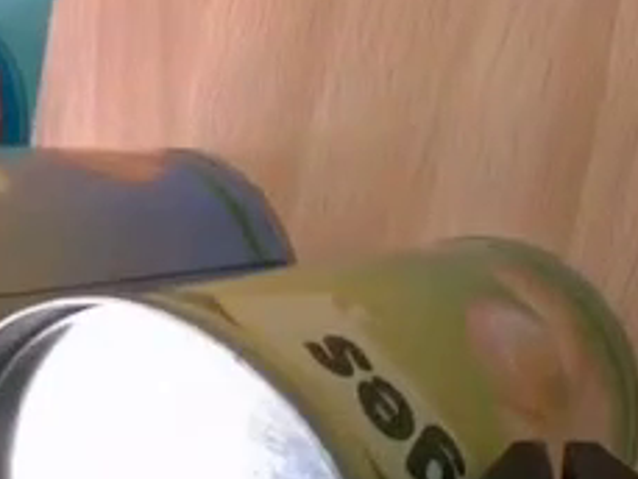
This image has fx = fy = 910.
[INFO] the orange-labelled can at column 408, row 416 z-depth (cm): 10
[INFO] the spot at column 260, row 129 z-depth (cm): 20
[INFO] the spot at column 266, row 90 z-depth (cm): 20
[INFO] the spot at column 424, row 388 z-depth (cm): 11
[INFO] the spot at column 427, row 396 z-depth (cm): 11
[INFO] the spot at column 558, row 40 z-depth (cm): 17
